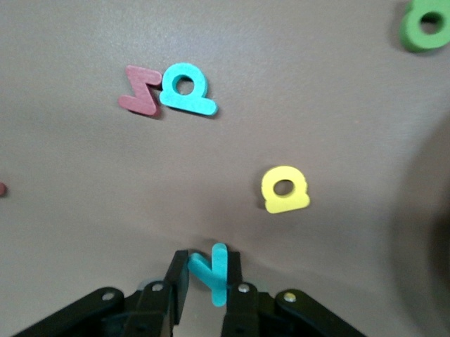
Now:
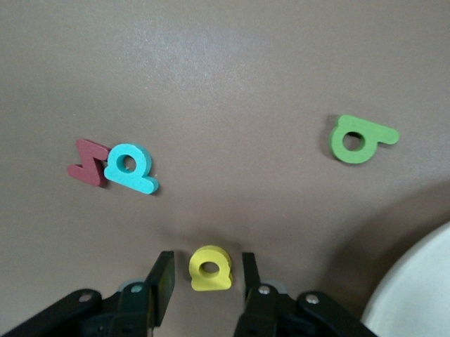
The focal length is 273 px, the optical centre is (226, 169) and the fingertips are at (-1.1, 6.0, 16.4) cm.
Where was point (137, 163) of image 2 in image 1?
[195, 83]
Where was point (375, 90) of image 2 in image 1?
out of view
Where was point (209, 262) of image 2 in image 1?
[283, 180]
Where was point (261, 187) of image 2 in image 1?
[328, 94]
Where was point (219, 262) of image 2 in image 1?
[294, 178]
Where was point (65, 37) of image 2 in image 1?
out of view
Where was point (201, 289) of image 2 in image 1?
[277, 211]
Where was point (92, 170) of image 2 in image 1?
[145, 97]
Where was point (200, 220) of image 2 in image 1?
[267, 140]
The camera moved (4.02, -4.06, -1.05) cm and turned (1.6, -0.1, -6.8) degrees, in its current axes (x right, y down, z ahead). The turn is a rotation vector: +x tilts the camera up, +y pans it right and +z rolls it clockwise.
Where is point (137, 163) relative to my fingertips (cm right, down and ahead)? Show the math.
Same point in image 1: (195, 83)
Lens distortion: small
With the camera's turn undone = (195, 83) rotated by (-1.6, 0.1, 6.8) degrees = (206, 88)
Disparity in y = 88 − 163 = -75 px
Pixels from centre = 88 − 169 = -81 px
Depth = (focal length × move down − pixels from centre × move ahead) ÷ disparity = (273 × (-4.06) − (-81) × (-1.05)) ÷ (-75) = (-1108.38 − 85.05) ÷ (-75) = -1193.43 ÷ (-75) = 15.9 cm
Right of the camera = (x − centre x) × depth ÷ focal length = (137 − 226) × 15.9 ÷ 273 = -5.2 cm
Down from the camera = (y − centre y) × depth ÷ focal length = (163 − 169) × 15.9 ÷ 273 = -0.3 cm
From the fingertips = (right, down, depth) − fingertips = (-5.2, -0.3, 15.9) − (-1.1, 6.0, 16.4) = (-4.1, -6.3, -0.5) cm
If I closed now, would that point be between the fingertips? no
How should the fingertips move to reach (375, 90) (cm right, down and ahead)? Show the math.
Same point in image 1: out of view, so can't triangulate
Depth ≈ 14.8 cm
Right of the camera = (x − centre x) × depth ÷ focal length = (375 − 226) × 14.8 ÷ 273 = 8.1 cm
Down from the camera = (y − centre y) × depth ÷ focal length = (90 − 169) × 14.8 ÷ 273 = -4.3 cm
From the fingertips = (right, down, depth) − fingertips = (8.1, -4.3, 14.8) − (-1.1, 6.0, 16.4) = (9.2, -10.3, -1.6) cm
If I closed now, would that point be between the fingertips? no
